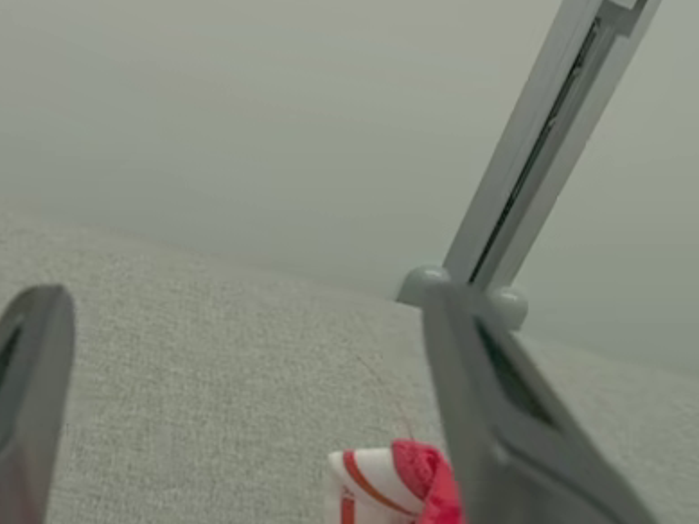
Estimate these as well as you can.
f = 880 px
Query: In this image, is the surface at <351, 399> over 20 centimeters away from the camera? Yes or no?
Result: yes
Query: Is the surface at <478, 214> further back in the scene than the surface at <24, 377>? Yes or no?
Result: yes
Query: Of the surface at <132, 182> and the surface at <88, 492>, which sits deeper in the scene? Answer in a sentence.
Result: Comparing how far the surface at <132, 182> and the surface at <88, 492> are from the camera, the farther is the surface at <132, 182>.
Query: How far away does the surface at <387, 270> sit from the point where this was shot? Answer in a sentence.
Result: Measured from the camera, the surface at <387, 270> is 75.8 centimeters away.
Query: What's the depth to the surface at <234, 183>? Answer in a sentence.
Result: Looking through the camera, the surface at <234, 183> is about 70.5 centimeters away.
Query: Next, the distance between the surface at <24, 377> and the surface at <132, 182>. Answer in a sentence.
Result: Going straight from the surface at <24, 377> to the surface at <132, 182> covers 63.0 centimeters.
